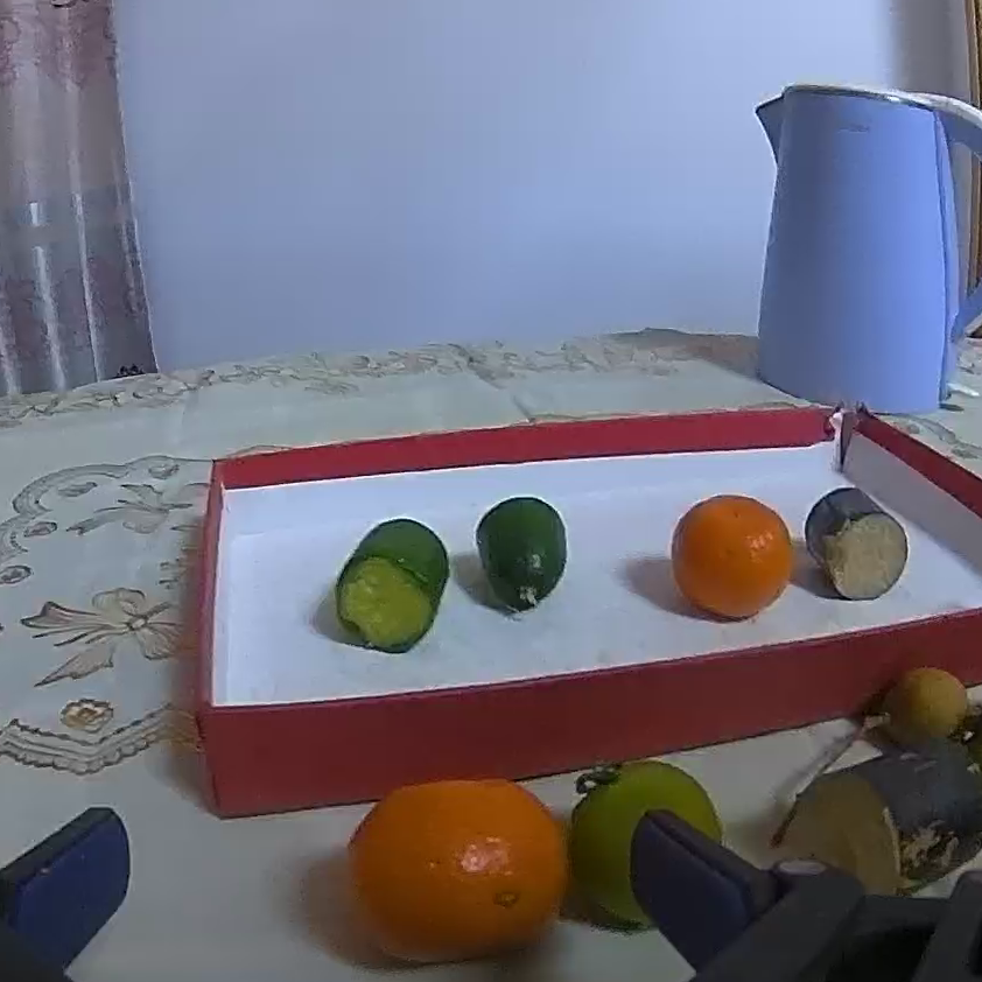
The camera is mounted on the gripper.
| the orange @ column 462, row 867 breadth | 4.1 centimetres. |
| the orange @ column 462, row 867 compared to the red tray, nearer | The orange. |
